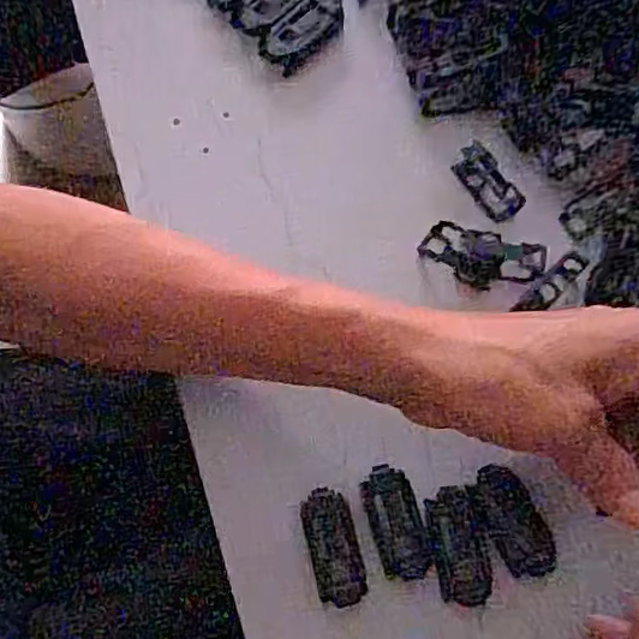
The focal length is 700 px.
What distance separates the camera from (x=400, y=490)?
1.046ft

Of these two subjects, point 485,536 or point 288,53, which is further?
point 288,53

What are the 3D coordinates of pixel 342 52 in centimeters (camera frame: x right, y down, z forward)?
(1.1, -14.4, 39.2)

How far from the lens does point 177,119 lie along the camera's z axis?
14.77 inches

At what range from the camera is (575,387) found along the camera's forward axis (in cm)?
26.0

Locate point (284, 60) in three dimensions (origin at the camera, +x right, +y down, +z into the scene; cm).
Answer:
(-2.1, -13.9, 38.8)

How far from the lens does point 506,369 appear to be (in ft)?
0.839

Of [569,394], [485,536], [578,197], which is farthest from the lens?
[578,197]

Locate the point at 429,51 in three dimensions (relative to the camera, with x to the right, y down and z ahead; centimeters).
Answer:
(5.6, -14.0, 38.5)

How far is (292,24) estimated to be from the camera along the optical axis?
15.28 inches

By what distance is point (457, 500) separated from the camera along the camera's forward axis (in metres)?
0.318

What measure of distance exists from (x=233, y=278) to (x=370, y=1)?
0.680 feet

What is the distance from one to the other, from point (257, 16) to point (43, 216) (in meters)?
0.184

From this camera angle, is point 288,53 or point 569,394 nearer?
point 569,394

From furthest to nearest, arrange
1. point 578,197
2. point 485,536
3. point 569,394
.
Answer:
point 578,197 → point 485,536 → point 569,394

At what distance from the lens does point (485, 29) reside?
0.378 metres

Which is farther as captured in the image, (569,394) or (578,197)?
(578,197)

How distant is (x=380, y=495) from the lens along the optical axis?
0.318 meters

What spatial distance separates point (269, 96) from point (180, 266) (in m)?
0.149

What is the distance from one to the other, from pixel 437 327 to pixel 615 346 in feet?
0.207

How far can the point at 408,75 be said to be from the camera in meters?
0.388

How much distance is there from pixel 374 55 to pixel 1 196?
0.214m

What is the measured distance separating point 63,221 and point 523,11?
253 millimetres
